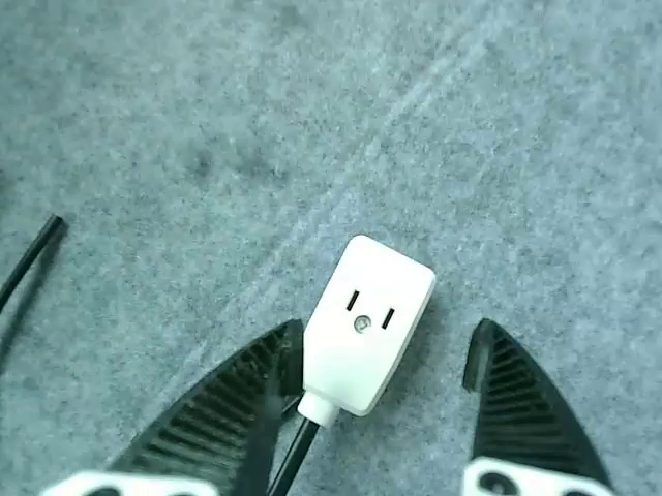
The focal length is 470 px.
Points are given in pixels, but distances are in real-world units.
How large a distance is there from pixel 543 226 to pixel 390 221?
0.058 meters

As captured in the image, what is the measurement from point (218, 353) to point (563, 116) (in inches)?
6.26

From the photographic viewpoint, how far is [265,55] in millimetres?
181

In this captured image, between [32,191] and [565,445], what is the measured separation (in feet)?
0.605

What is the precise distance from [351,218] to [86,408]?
0.117 m

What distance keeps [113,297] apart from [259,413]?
0.103 m

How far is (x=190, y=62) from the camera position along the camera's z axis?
17.8 centimetres

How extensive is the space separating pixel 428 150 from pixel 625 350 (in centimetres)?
10.4

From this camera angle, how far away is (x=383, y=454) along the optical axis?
168 millimetres

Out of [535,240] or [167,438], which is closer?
[167,438]

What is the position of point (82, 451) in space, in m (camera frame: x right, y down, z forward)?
(-0.093, 0.072, 0.166)

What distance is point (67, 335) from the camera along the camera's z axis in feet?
0.555

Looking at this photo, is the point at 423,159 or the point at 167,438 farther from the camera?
the point at 423,159

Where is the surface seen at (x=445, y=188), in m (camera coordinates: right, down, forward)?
(0.039, -0.023, 0.178)

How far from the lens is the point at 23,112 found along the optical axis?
0.570 ft

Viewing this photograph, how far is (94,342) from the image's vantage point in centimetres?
16.8

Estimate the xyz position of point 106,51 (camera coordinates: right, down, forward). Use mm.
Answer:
(-91, -76, 180)

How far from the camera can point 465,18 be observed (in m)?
0.186

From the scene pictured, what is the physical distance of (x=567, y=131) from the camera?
181mm

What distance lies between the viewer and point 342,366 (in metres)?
0.153

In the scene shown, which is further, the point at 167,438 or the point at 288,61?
the point at 288,61
